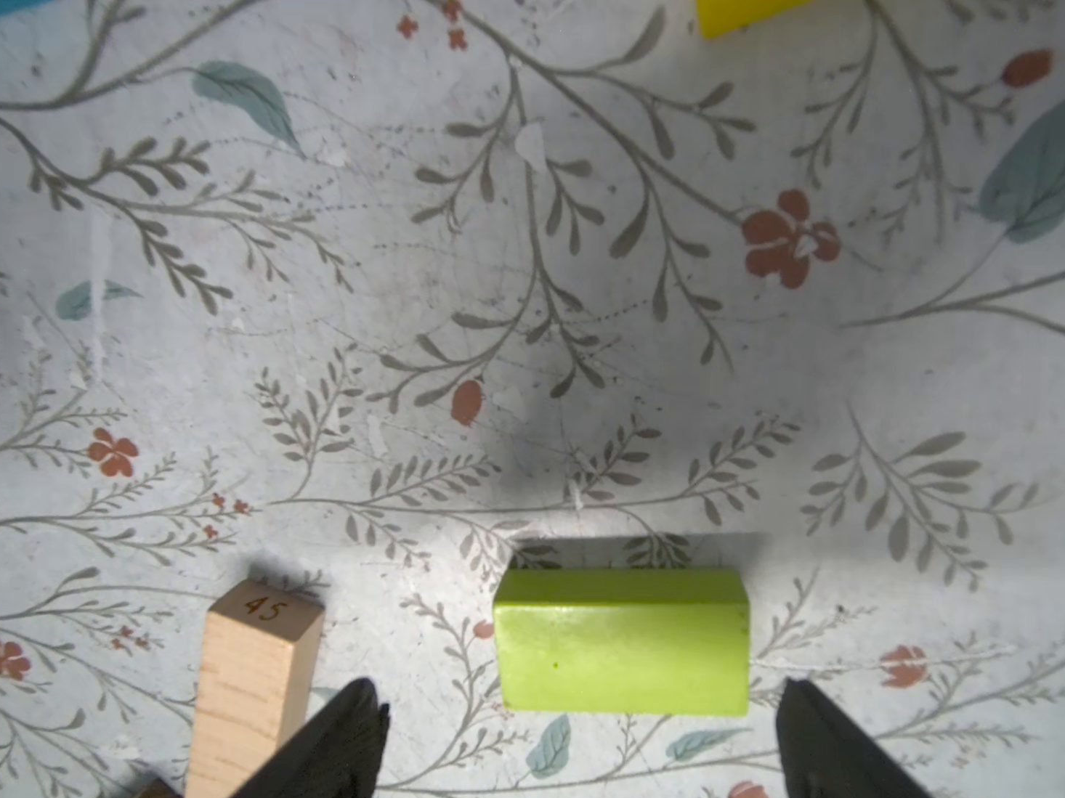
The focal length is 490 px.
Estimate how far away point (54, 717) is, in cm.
16.3
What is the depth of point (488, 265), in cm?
11.2
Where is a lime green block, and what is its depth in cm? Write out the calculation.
Pixel: (622, 648)
Edges: (495, 639), (750, 642)
Size in pixels = √((750 − 495)² + (642 − 639)²) = 255 px
Actual size ≈ 6.1 cm
Depth = focal length × actual size / size in pixels = 490 × 6.1 / 255 = 11.7 cm
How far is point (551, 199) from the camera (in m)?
0.107
